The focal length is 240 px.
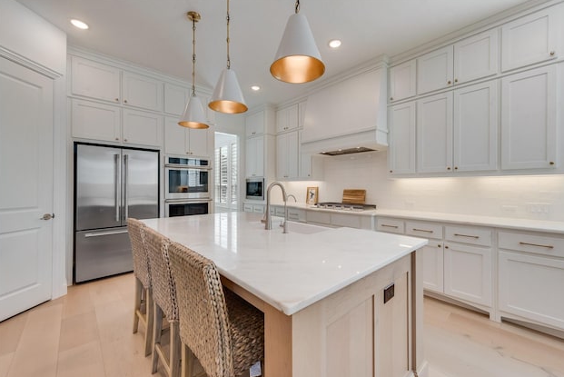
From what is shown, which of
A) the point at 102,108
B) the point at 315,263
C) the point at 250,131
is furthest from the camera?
the point at 250,131

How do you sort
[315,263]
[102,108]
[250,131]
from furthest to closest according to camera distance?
[250,131], [102,108], [315,263]

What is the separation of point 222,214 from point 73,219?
6.25ft

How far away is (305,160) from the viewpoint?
430cm

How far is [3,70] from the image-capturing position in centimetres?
226

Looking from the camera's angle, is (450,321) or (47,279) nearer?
(450,321)

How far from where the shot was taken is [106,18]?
8.13 feet

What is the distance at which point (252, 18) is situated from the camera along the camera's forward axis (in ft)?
7.99

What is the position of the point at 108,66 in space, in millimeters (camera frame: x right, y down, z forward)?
(-2342, -1643, 3232)

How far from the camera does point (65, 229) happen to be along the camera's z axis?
2859 mm

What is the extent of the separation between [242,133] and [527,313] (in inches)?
197

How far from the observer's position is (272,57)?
3.17 metres

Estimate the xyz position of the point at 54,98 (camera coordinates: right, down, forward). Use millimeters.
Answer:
(-2556, -1012, 2704)

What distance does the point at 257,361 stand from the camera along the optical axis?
3.55 ft

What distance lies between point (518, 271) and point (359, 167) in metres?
2.21

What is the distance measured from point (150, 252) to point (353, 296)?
1215 millimetres

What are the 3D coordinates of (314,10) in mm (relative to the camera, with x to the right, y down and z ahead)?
(320, -1728, 2296)

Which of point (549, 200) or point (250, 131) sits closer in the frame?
point (549, 200)

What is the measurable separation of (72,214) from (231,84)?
2708 mm

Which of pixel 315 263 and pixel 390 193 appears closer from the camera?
pixel 315 263

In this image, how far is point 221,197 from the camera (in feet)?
20.5

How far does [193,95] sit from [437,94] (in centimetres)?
270

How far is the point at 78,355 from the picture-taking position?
180 cm
